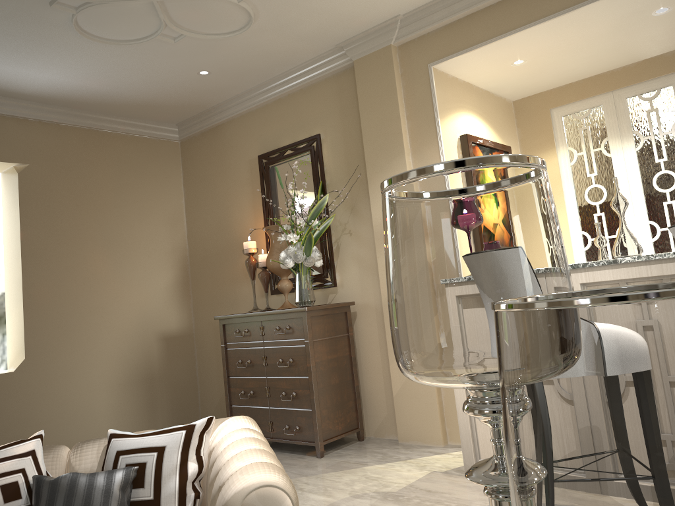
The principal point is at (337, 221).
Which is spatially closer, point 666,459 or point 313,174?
point 666,459

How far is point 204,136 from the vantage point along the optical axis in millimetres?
4630

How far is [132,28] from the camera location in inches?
122

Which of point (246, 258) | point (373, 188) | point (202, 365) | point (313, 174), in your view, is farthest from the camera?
point (202, 365)

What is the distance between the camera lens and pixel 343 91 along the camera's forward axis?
3693 mm

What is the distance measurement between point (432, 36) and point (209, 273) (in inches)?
96.5

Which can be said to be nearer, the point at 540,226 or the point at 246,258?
the point at 540,226

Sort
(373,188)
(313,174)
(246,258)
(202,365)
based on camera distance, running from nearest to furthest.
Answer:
(373,188) < (313,174) < (246,258) < (202,365)

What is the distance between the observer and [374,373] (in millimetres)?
3473

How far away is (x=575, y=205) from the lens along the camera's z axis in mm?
3804

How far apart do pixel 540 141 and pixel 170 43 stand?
2456 millimetres

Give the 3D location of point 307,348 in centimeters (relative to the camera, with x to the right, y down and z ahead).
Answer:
(-17, 70, 321)

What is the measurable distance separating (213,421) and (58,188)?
10.3 ft

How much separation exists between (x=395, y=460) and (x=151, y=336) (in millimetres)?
2223

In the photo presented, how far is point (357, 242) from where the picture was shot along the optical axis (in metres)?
3.58

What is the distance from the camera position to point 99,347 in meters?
4.05

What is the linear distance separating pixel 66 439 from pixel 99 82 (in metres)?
2.32

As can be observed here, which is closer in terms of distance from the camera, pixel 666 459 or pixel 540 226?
pixel 666 459

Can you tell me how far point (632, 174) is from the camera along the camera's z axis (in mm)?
3585

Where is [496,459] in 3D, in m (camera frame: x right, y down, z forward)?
(0.21, 0.32, 0.79)

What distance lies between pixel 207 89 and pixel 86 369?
6.85ft

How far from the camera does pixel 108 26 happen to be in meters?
3.05

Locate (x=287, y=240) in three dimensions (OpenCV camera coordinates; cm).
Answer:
(-31, 12, 369)
